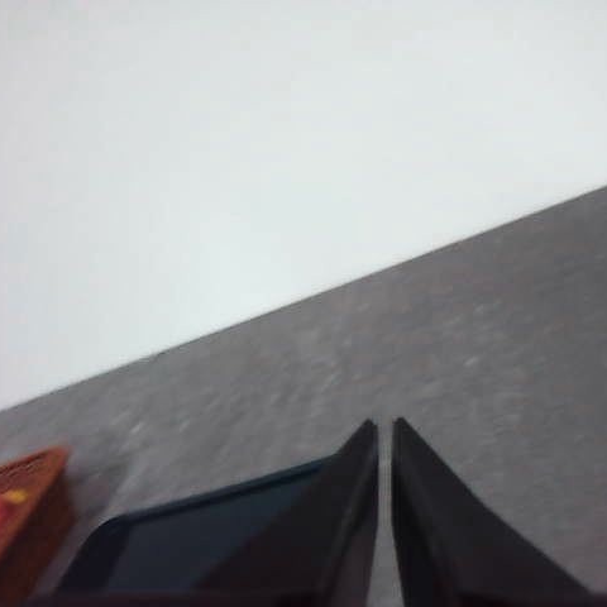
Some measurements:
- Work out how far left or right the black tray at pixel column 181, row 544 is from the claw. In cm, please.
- left 16.0 cm
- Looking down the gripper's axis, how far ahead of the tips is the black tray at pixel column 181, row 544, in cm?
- around 25.2 cm
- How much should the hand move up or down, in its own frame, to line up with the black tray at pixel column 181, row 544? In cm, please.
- down 27.4 cm
